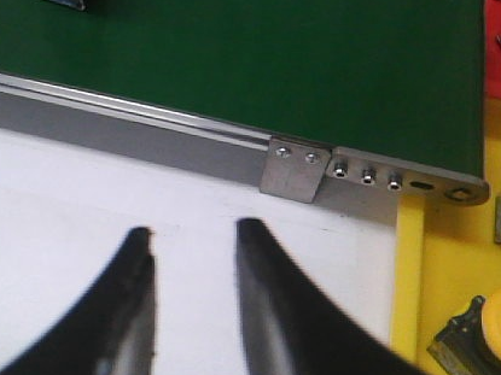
Q1. left/right distance from the fingertips to the yellow tray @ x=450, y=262
A1. 147 millimeters right

Q2. By how much should the gripper move forward to bring its tips level with the yellow tray?
A2. 197 millimeters

